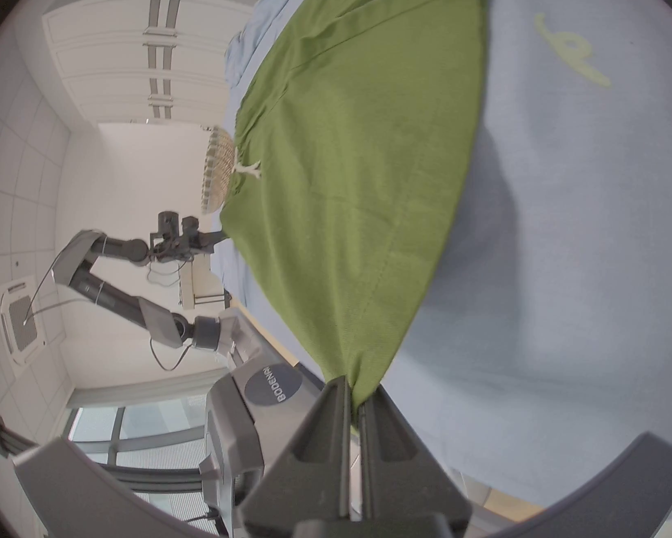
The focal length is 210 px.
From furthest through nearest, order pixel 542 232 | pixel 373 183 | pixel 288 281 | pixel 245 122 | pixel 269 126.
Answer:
pixel 245 122 > pixel 269 126 > pixel 288 281 > pixel 373 183 > pixel 542 232

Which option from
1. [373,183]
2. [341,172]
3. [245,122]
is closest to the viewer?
[373,183]

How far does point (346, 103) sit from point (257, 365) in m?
0.334

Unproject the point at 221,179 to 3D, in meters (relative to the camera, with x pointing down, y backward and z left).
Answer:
(-0.247, -0.522, 0.318)

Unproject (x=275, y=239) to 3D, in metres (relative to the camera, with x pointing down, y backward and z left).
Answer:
(-0.029, -0.202, 0.059)

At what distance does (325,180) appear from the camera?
0.166 meters

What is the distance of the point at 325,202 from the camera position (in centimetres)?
16.5

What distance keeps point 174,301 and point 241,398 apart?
358.3 centimetres

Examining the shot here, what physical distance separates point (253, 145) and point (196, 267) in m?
3.316

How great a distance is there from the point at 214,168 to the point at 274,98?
32.8cm

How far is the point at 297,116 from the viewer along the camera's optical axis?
0.202 metres

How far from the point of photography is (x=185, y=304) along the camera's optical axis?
112.69 inches

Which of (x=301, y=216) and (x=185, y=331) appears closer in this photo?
(x=301, y=216)

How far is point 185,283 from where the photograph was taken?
9.324 ft

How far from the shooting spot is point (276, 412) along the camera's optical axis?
20.7cm

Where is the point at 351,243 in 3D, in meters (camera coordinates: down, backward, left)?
(-0.017, -0.137, -0.010)

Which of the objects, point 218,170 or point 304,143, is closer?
point 304,143

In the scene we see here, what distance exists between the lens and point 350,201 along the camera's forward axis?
0.141 metres

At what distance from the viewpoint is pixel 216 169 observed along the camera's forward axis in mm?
494

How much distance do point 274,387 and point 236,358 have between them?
223 mm

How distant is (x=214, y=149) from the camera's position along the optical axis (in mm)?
479

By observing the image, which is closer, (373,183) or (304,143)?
(373,183)

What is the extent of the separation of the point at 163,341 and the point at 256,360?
0.252 metres
